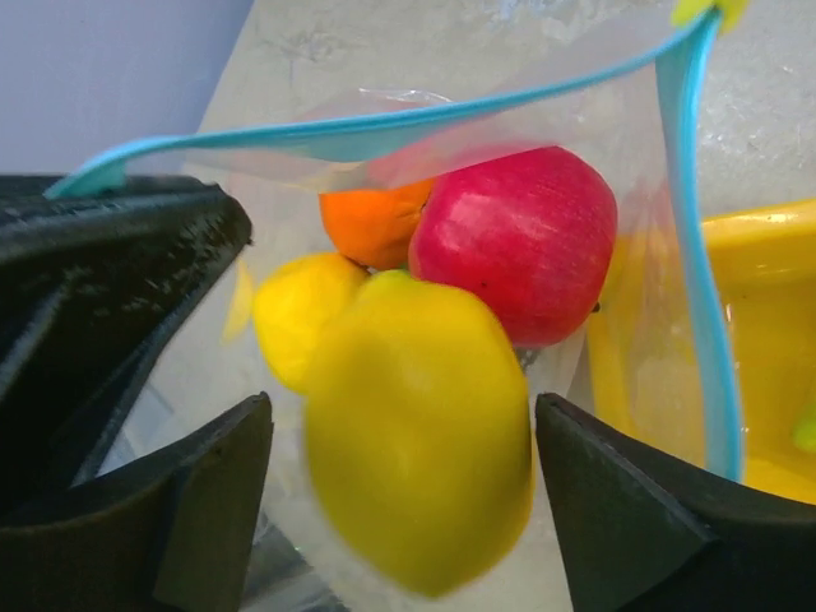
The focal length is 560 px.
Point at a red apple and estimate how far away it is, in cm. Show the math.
Pixel: (518, 226)
Endpoints: (440, 177), (600, 288)
Span in the image = sqrt((600 - 440)^2 + (288 - 177)^2) = 195 px
Real span ≈ 6.6 cm
Depth = focal length * real span / span in the image = 560 * 6.6 / 195 = 19.0 cm
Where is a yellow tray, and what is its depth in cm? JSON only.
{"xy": [796, 254], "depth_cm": 19.3}
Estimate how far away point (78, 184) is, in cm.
8.8
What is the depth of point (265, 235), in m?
0.399
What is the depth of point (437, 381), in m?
0.131
